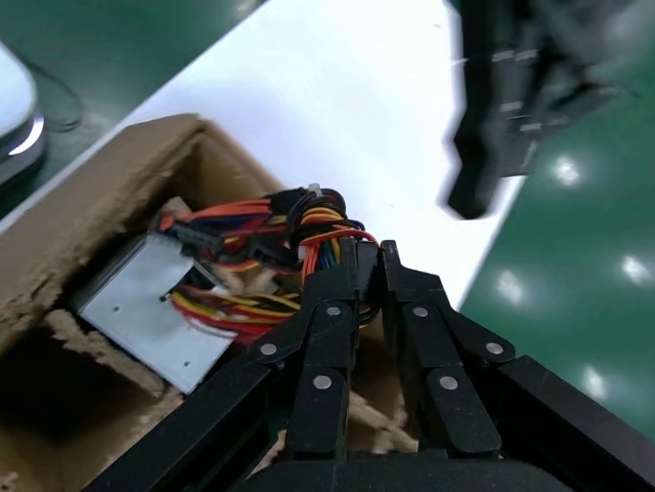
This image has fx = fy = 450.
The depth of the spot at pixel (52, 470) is 326 mm.
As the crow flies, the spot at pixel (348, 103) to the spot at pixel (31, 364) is 523 mm.
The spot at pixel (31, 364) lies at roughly 390 mm from the camera.
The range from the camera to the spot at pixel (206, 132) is 336 mm.
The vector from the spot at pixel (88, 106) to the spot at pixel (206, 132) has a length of 884 mm.
